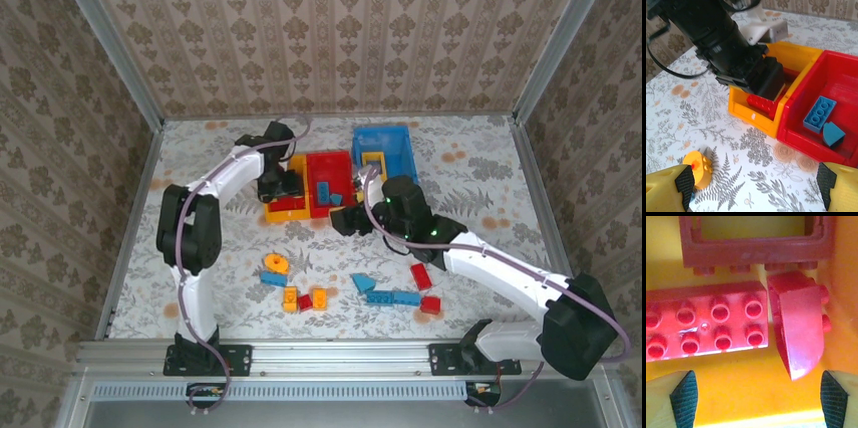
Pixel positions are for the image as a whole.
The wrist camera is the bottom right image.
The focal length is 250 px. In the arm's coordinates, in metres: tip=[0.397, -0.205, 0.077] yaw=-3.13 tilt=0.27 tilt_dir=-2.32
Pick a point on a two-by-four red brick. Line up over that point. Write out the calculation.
Two-by-four red brick: at (702, 328)
Spot straight below the gripper: (746, 341)
Gap right in the image ≈ -0.021 m
Gap up in the image ≈ 0.008 m
Image right, in the arm's axes = (cos(yaw), sin(yaw)) = (cos(-3.13), sin(-3.13)) = (-1.000, -0.012)
Image up, in the arm's axes = (-sin(yaw), cos(yaw)) = (0.012, -1.000)
Move = gap right * image right + gap up * image up = -0.021 * (-1.000, -0.012) + 0.008 * (0.012, -1.000) = (0.021, -0.008) m
Target = tip + move = (0.397, -0.205) + (0.021, -0.008) = (0.418, -0.213) m
Distance to move = sqrt(0.021^2 + (-0.008)^2) = 0.022 m
Lined up to begin with (within 0.02 m)? 0.022 >= 0.02, so no
